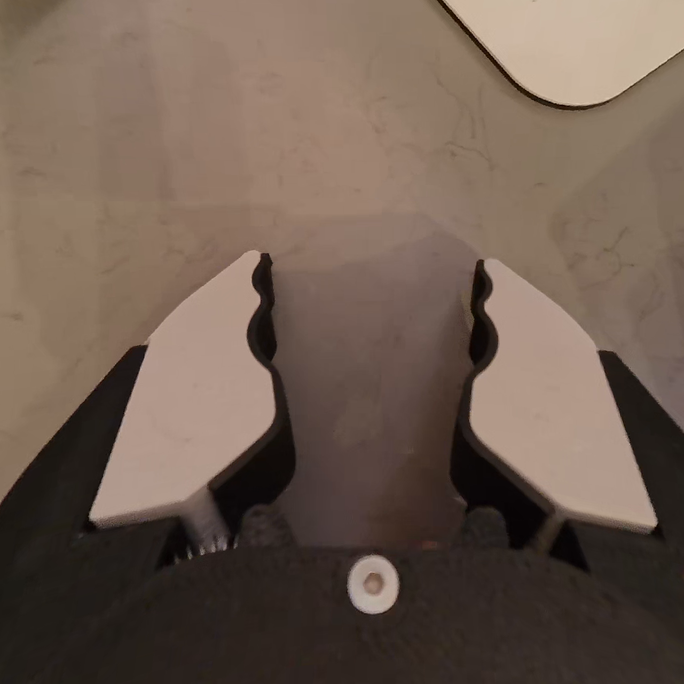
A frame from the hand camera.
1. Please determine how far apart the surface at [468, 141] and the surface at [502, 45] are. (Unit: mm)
41 millimetres.
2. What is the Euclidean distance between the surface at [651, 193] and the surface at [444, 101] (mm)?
83 millimetres.
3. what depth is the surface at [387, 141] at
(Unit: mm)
147 millimetres.
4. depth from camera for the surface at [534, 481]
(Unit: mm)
67 millimetres.
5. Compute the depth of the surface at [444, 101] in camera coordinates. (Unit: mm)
148 millimetres.
